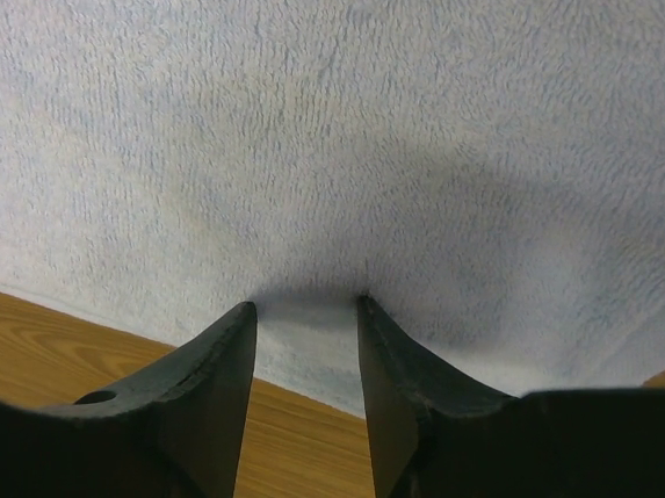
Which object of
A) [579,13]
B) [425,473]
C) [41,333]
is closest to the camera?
[425,473]

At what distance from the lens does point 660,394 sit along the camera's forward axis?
0.034 metres

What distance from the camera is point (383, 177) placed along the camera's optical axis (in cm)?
12.4

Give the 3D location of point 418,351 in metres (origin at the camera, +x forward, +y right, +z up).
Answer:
(0.099, 0.018, -0.022)

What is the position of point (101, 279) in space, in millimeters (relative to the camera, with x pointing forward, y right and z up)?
(167, -86, -11)

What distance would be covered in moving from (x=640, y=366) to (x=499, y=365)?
42 millimetres

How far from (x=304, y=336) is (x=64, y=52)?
11.3cm

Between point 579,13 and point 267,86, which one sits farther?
point 267,86

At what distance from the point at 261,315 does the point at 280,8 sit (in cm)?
9.8

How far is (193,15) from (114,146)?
0.047 m

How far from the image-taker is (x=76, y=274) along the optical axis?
0.551 ft

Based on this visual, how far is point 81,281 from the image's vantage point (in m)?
0.170

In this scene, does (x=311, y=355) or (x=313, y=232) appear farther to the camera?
(x=311, y=355)

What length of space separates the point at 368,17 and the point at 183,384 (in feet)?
0.281

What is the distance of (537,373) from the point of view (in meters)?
0.155

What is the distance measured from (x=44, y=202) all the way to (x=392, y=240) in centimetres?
11.6

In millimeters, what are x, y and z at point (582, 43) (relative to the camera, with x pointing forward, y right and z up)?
(97, 53, 43)

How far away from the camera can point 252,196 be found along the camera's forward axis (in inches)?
5.29

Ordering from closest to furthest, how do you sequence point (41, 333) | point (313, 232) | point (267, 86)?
point (267, 86)
point (313, 232)
point (41, 333)

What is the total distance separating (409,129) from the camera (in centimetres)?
11.5

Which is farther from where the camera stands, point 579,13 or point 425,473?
point 579,13

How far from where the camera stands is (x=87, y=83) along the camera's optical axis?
0.402 feet

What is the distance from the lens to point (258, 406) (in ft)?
0.649
